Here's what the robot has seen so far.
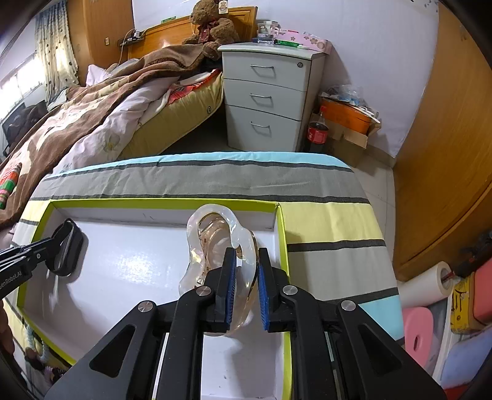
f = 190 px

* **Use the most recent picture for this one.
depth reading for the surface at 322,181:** 19.7 cm
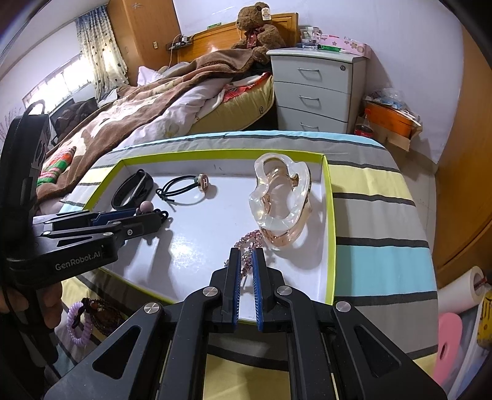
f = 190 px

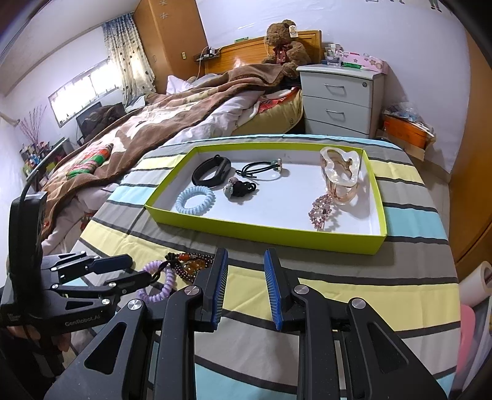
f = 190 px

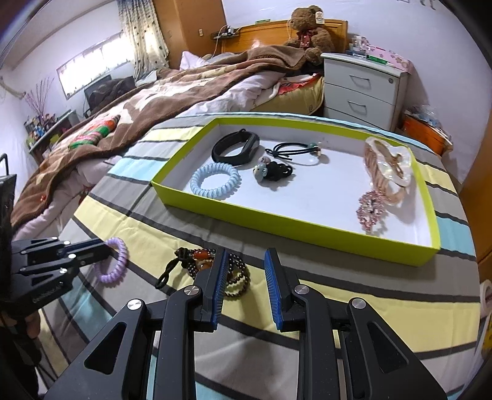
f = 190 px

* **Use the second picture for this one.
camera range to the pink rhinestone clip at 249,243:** 14.9 cm
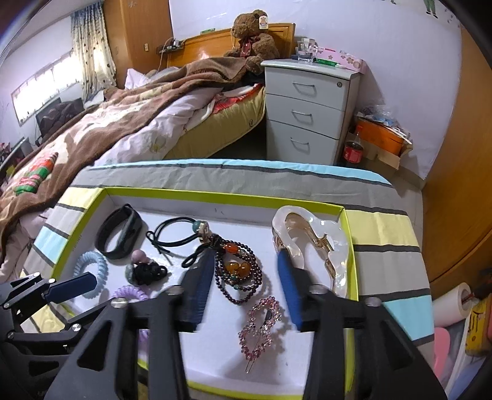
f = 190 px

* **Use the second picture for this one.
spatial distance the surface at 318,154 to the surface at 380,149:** 13.4 cm
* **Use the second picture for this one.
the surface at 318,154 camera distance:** 16.5 cm
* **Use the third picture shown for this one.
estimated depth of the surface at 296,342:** 11.7 cm
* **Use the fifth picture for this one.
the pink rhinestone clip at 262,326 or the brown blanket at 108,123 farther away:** The brown blanket
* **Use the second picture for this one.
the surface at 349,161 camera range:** 20.1 cm
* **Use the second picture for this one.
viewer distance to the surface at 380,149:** 20.9 cm
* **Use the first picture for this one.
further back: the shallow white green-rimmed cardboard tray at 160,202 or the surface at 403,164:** The surface at 403,164
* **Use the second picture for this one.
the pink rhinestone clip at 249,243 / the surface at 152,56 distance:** 221.2 cm
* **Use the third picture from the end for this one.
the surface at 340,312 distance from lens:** 6.6 cm
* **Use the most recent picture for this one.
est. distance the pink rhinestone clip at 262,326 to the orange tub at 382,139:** 102.4 cm
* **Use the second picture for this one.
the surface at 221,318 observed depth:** 6.4 cm
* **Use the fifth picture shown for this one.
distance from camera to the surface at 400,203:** 18.6 cm
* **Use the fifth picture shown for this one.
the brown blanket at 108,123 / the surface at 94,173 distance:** 59.7 cm
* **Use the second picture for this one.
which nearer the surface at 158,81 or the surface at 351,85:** The surface at 351,85
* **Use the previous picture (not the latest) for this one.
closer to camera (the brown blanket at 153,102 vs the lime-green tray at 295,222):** The lime-green tray
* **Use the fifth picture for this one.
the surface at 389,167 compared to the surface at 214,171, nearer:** The surface at 214,171
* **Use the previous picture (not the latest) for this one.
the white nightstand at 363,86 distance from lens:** 59.7 cm
